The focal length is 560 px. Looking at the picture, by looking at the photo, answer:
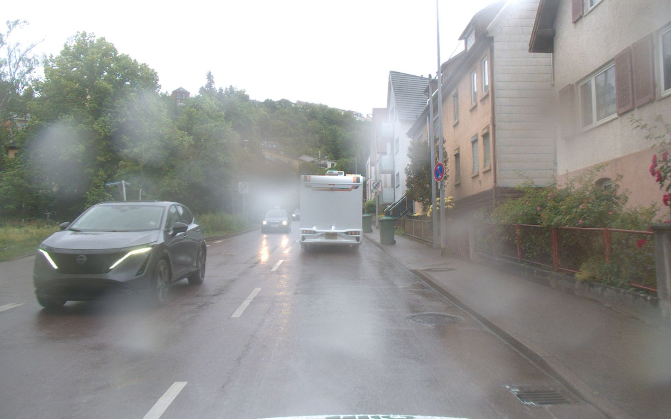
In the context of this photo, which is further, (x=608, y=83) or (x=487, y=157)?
(x=487, y=157)

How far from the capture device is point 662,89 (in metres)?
10.8

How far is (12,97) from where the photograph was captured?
4299cm

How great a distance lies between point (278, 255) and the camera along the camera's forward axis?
1861 cm

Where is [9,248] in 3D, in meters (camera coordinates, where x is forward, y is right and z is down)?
(26.29, -15.43, 1.87)

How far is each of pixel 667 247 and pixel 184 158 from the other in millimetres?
26708

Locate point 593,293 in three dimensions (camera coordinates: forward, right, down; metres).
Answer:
(8.37, 3.75, 1.23)

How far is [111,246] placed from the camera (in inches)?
337

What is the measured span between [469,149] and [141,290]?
18.8 m

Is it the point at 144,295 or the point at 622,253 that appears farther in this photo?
the point at 144,295

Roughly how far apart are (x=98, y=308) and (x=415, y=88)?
43557mm

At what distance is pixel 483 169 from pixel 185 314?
16728 millimetres

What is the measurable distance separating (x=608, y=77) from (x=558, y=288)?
20.6ft

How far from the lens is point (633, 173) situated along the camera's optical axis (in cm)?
1173

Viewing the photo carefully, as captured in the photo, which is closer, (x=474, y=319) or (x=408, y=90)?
(x=474, y=319)

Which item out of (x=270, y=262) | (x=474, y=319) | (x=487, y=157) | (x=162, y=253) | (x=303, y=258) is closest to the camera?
(x=474, y=319)

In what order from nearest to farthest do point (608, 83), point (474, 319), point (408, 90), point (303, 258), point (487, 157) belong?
point (474, 319)
point (608, 83)
point (303, 258)
point (487, 157)
point (408, 90)

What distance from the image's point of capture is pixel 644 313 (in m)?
7.08

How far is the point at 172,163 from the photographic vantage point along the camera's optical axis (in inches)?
1142

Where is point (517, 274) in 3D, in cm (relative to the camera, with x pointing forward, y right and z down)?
(1156, 361, 133)

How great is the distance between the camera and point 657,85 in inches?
425

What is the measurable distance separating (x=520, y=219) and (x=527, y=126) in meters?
9.56

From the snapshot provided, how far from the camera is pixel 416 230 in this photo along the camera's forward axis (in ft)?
84.2
